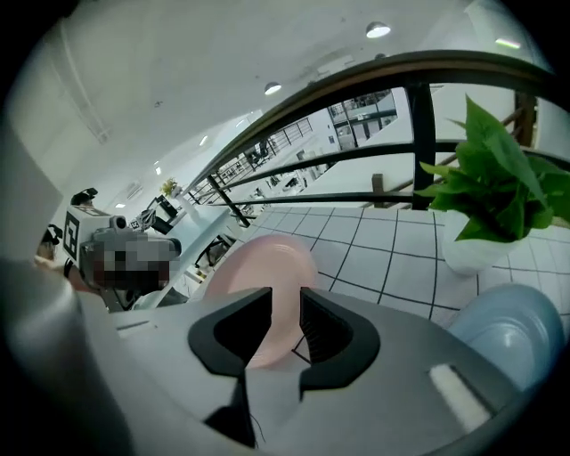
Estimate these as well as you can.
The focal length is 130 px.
**Question:** the depth at point (270, 192)? Give it in metres. Just the number.
**Answer:** 5.02

**Question:** How far are point (381, 260) and point (228, 117) from each other? Give it in metres. Just the number.
**Answer:** 5.19

**Question:** Next: point (292, 192) or point (228, 117), which is closer to the camera?
**Answer:** point (228, 117)

**Question:** depth of point (381, 260)
Give it in metres. Just the number.
**Answer:** 0.18

**Question:** Need depth of point (258, 150) from the camera. Give it in metres. Just the number.
**Answer:** 4.78

**Question:** From the camera's point of view, which is nearer: point (383, 187) or point (352, 246)?
**Answer:** point (352, 246)

**Question:** how far between point (258, 150) and point (292, 192)
Give it in metres. Just the number.
**Answer:** 2.17

